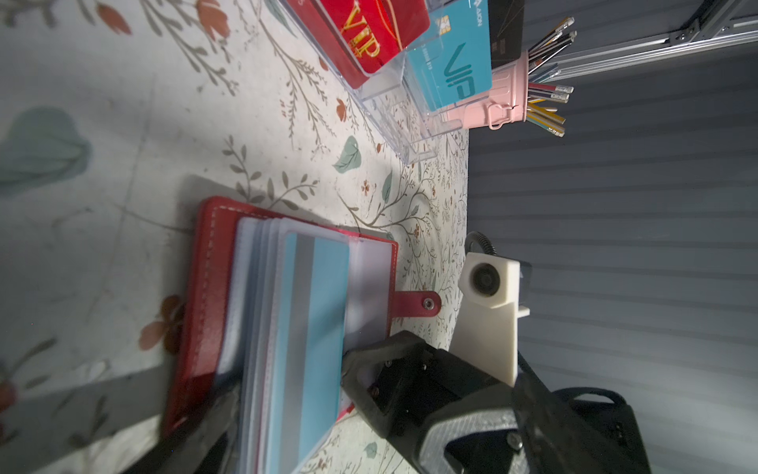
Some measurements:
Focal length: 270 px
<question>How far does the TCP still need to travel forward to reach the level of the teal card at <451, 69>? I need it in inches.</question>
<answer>~6.9 in</answer>
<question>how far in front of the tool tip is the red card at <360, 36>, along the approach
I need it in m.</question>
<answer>~0.108 m</answer>
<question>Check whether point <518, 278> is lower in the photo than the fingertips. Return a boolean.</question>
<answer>false</answer>
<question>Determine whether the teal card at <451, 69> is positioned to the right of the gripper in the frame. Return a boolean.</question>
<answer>true</answer>
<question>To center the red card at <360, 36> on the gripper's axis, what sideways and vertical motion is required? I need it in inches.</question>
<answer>left 0.3 in and up 4.5 in</answer>
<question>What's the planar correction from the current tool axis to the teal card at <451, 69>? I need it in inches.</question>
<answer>right 2.3 in and up 4.1 in</answer>
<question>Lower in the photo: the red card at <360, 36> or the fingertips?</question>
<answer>the fingertips</answer>
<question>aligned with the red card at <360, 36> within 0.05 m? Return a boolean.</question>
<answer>false</answer>
